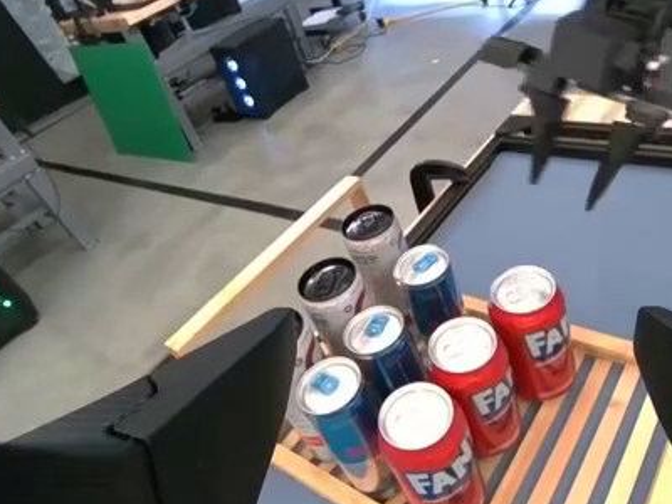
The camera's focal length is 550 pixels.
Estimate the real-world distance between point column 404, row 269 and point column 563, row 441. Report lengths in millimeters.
Somewhere around 212 mm.
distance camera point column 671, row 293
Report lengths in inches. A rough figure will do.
22 in or so.
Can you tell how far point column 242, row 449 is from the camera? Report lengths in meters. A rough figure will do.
I'd say 0.09 m.
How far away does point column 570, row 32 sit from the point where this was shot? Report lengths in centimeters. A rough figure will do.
Approximately 34 cm.
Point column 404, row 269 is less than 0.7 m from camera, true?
yes
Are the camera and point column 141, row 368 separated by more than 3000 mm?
no
